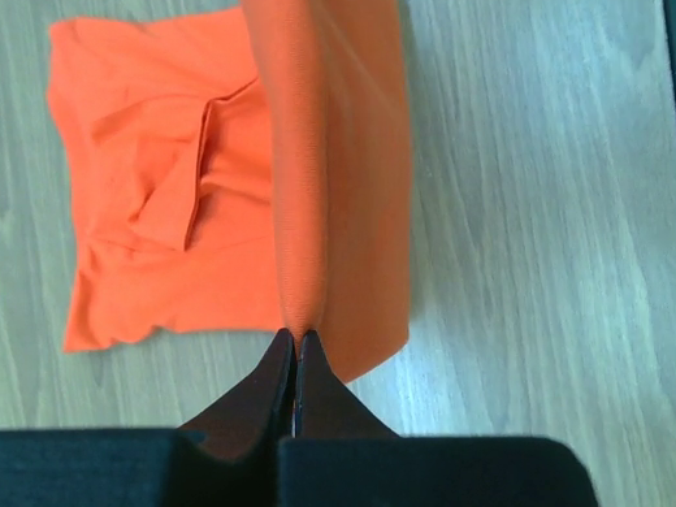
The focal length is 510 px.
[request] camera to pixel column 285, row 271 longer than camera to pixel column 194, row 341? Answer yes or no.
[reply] no
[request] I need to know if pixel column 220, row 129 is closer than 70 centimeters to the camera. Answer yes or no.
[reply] yes
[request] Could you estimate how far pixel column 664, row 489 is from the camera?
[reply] About 30.1 centimeters from the camera.
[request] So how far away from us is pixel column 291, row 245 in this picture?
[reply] 15.3 centimeters or so.
